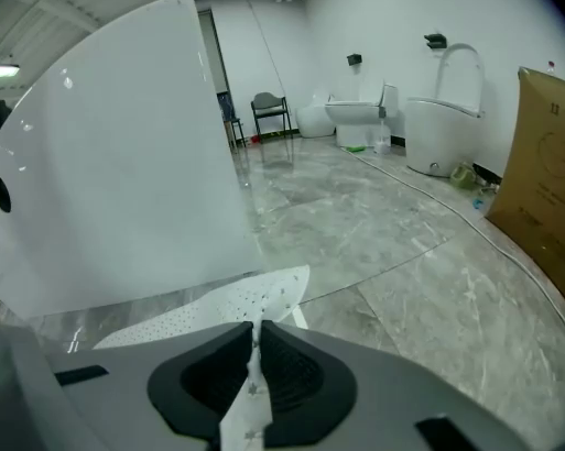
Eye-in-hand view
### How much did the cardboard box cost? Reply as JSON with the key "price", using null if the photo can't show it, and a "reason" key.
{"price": null, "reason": "The photo does not show what the box cost."}

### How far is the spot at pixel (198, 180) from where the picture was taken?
26.7 cm

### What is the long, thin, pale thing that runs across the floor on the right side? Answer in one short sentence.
It looks like a cable or hose.

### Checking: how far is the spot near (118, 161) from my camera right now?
19.3 cm

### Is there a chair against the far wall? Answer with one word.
Yes

